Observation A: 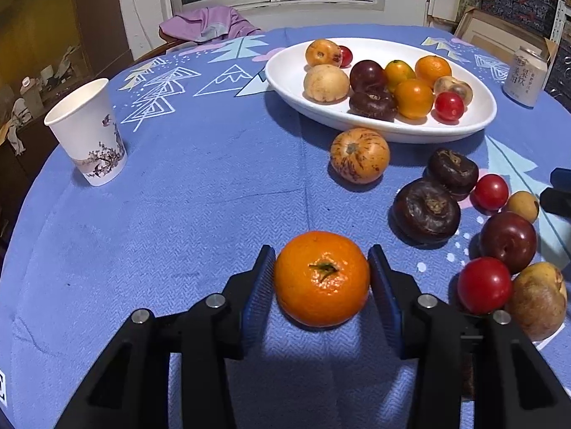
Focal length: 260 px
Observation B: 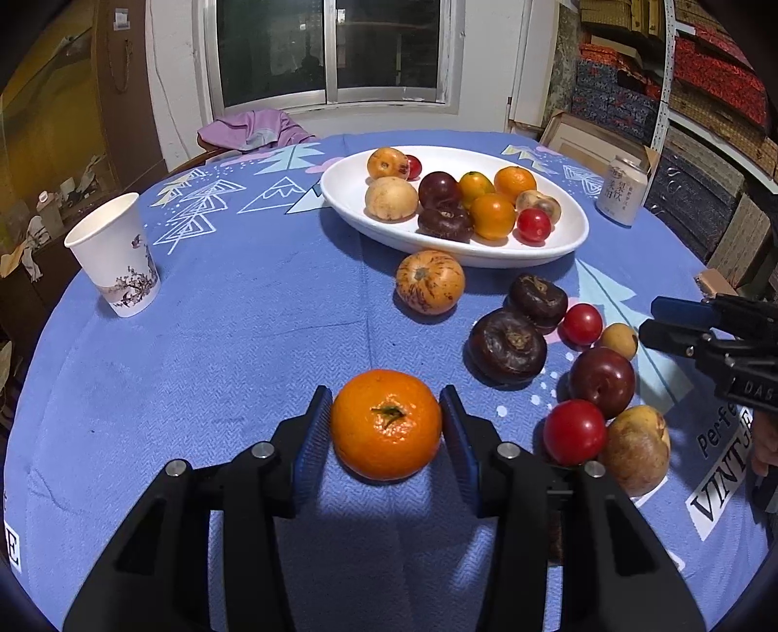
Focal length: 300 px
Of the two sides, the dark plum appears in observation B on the right.
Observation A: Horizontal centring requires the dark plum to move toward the left.
